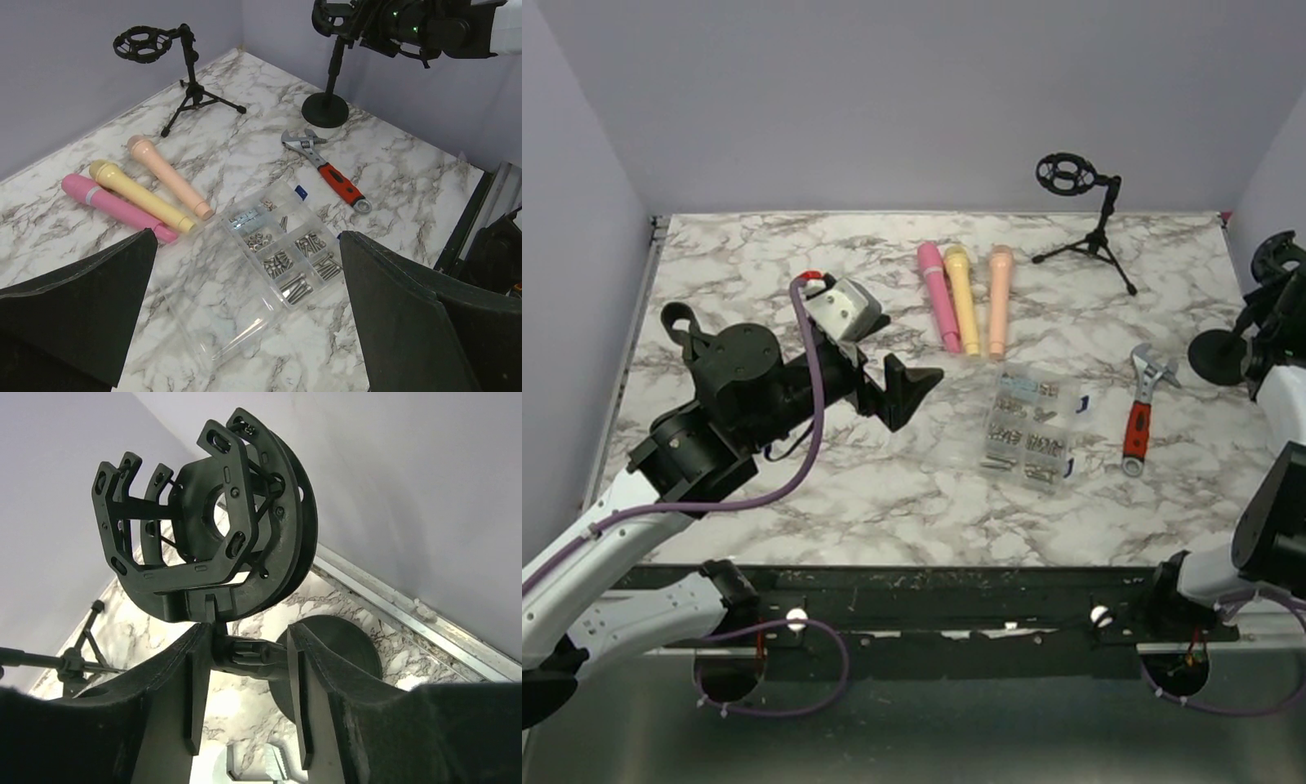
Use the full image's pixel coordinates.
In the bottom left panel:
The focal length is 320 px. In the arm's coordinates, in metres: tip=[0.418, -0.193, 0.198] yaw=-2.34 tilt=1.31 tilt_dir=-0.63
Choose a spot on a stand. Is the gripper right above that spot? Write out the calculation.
Stand: at (342, 645)
Going straight down, the gripper lands at: (253, 633)
Error right in the image ≈ 0.004 m
Error up in the image ≈ 0.028 m (measured parallel to the ground, though from here the point appears below the landing spot)
Image right, in the arm's axes = (cos(yaw), sin(yaw)) = (cos(-2.34), sin(-2.34)) = (-0.696, -0.718)
Image up, in the arm's axes = (-sin(yaw), cos(yaw)) = (0.718, -0.696)
Move = error right · image right + error up · image up = 0.004 · (-0.696, -0.718) + 0.028 · (0.718, -0.696) = (0.017, -0.022) m
New position = tip + move = (0.418, -0.193) + (0.017, -0.022) = (0.435, -0.215) m
Distance to move = √(0.017² + (-0.022)²) = 0.028 m
Lined up (within 0.02 m)? 0.028 ≥ 0.02, so no
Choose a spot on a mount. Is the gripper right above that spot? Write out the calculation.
Mount: at (204, 515)
Going straight down, the gripper lands at: (253, 633)
Error right in the image ≈ -0.024 m
Error up in the image ≈ 0.067 m
Image right, in the arm's axes = (cos(yaw), sin(yaw)) = (cos(-2.34), sin(-2.34)) = (-0.696, -0.718)
Image up, in the arm's axes = (-sin(yaw), cos(yaw)) = (0.718, -0.696)
Move = error right · image right + error up · image up = -0.024 · (-0.696, -0.718) + 0.067 · (0.718, -0.696) = (0.065, -0.029) m
New position = tip + move = (0.418, -0.193) + (0.065, -0.029) = (0.483, -0.222) m
Distance to move = √(0.065² + (-0.029)²) = 0.071 m
Lined up (within 0.02 m)? 0.071 ≥ 0.02, so no
